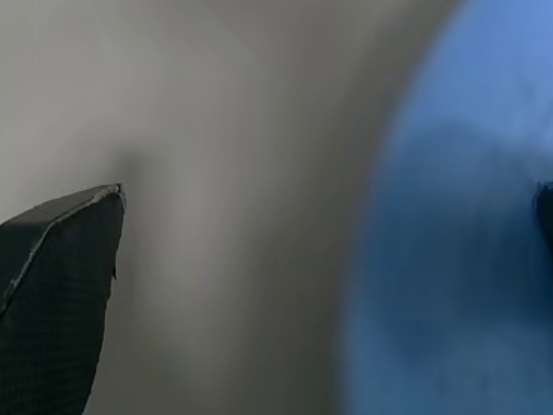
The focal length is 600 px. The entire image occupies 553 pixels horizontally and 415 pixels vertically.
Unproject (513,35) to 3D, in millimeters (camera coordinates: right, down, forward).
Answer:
(41, -30, 99)

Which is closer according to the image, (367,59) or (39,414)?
(39,414)

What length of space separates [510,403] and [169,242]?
0.061m

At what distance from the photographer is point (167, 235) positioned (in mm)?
106

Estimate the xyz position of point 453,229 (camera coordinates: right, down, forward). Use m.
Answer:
(0.029, 0.003, 0.097)

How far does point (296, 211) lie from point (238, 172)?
0.013 m

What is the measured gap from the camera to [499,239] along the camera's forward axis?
0.098 m

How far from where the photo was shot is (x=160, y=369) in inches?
3.90

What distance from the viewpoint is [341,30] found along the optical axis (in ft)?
0.374

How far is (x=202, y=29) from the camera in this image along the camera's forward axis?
0.117 meters

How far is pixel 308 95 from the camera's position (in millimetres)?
111

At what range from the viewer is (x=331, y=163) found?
0.107 m

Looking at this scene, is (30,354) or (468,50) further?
(468,50)

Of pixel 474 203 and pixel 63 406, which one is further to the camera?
pixel 474 203

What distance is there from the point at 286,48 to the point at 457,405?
70mm

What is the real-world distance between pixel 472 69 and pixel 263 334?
56mm

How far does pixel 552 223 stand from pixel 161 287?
0.066 metres

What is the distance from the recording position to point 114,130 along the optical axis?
113mm

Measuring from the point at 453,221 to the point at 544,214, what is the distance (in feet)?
0.053

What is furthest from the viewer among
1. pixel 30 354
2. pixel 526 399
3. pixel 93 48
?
pixel 93 48

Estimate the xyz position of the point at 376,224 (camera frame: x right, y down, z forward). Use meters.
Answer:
(0.016, 0.003, 0.095)

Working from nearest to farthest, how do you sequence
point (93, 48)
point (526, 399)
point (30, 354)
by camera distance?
point (30, 354) < point (526, 399) < point (93, 48)

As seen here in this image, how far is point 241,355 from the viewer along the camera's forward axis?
9.9 centimetres
